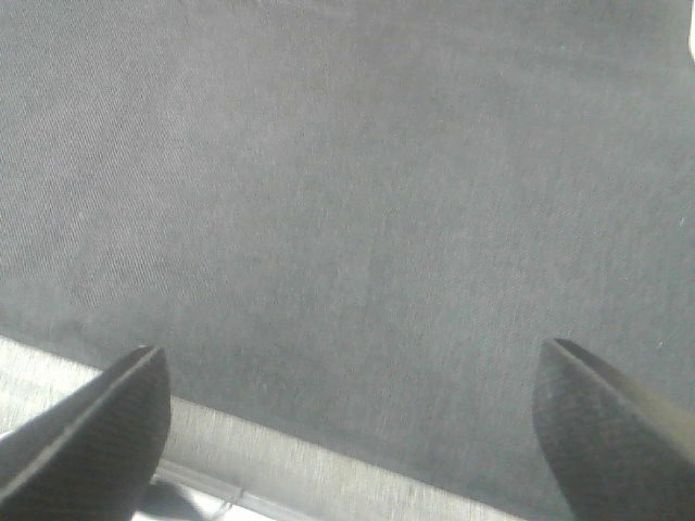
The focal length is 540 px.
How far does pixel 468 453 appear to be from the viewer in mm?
298

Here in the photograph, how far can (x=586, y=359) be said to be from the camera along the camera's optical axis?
10.5 centimetres

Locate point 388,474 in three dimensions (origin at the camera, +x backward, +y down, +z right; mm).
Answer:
(-294, 125, 22)

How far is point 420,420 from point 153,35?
1.093 feet

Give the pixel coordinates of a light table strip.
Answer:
(326, 479)

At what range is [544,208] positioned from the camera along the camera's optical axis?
344mm

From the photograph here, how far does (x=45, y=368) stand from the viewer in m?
0.324

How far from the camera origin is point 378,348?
0.321 m

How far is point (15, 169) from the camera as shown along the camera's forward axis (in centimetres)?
37.9

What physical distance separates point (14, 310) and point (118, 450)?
0.298m

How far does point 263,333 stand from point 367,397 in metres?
0.073

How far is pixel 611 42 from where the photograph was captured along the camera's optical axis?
38.3 centimetres

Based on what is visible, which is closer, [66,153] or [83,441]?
[83,441]

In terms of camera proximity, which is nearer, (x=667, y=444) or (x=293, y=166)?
(x=667, y=444)

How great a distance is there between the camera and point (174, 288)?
0.342 meters

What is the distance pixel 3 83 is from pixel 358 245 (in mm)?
293

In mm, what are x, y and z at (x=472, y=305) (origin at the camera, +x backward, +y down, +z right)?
(-326, 38, 75)
